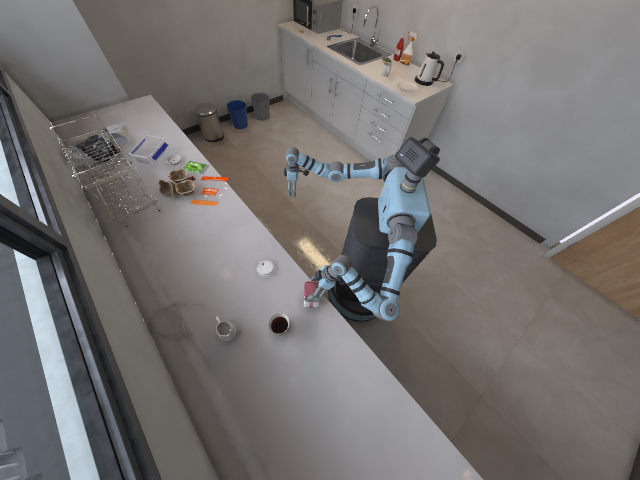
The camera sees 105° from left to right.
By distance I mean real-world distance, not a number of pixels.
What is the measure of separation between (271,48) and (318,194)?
204.8 cm

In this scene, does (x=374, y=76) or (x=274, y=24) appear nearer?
(x=374, y=76)

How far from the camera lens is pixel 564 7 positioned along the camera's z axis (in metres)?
1.669

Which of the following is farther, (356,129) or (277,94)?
(277,94)

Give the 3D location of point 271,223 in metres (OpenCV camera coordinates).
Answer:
(-0.490, -0.167, 2.484)

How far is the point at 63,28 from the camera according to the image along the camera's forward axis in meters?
1.589

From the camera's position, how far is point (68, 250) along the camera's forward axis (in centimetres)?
88.3

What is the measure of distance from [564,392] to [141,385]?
2.685m

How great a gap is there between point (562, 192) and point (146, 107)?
3.658 meters

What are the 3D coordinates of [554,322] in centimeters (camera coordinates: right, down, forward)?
(201.4, 70.9, 211.1)

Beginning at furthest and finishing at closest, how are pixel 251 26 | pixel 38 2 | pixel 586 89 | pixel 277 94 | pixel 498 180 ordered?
1. pixel 277 94
2. pixel 251 26
3. pixel 498 180
4. pixel 586 89
5. pixel 38 2

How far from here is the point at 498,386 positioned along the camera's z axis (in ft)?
5.962

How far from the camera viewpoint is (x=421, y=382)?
5.902 ft

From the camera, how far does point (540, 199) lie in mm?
2356

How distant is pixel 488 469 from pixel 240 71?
172.18 inches

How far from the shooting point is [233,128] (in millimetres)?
3285

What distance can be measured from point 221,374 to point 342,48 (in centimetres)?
335.1

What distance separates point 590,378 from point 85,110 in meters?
4.426

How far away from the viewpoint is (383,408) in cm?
100.2

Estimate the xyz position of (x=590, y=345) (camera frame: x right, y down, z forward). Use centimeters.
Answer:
(222.8, 86.9, 202.4)

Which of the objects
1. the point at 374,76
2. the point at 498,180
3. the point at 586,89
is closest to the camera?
the point at 586,89

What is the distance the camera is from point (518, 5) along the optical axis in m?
1.824

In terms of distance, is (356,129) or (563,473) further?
(356,129)
